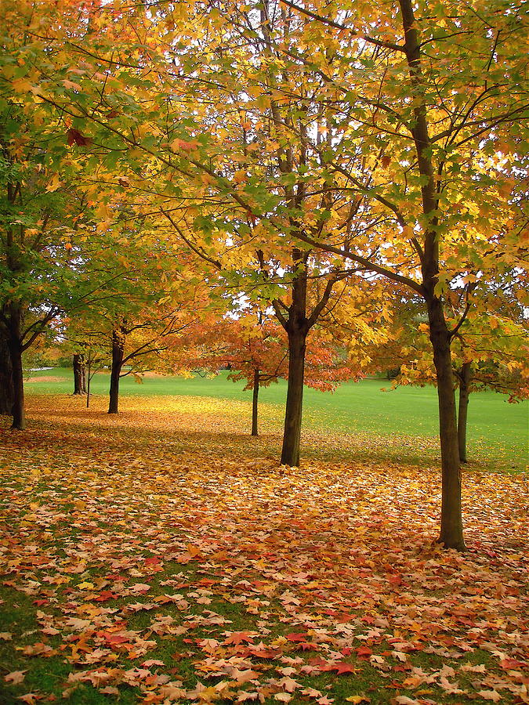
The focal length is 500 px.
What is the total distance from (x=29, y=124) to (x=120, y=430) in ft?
35.0

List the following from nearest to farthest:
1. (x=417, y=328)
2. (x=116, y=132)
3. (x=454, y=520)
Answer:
(x=116, y=132) → (x=454, y=520) → (x=417, y=328)

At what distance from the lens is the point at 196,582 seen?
4.70 metres

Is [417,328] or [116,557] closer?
[116,557]

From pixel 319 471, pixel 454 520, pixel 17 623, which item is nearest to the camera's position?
pixel 17 623

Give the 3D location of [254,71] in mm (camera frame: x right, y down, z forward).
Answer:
(-129, -3569, 6352)

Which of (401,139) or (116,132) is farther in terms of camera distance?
(401,139)

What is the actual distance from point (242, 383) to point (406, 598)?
63027 mm

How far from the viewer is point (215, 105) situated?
6.79m

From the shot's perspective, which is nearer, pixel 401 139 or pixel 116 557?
pixel 116 557

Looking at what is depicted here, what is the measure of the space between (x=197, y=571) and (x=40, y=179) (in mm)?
10759

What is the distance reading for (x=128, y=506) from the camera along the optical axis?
709 centimetres

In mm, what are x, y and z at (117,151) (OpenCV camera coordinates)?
(-1309, -1786, 4441)

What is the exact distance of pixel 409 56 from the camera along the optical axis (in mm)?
6090

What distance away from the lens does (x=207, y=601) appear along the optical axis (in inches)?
170

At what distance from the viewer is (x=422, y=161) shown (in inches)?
241

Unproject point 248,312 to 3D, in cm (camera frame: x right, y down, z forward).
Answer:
(-47, -114, 1441)

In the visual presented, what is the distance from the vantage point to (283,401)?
139 feet

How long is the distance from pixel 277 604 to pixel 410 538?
3206 millimetres

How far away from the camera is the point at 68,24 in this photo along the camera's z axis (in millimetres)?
5156

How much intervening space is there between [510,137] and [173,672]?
5.64m

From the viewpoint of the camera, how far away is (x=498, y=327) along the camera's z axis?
6.50 m

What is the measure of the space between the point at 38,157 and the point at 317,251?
15.9 ft
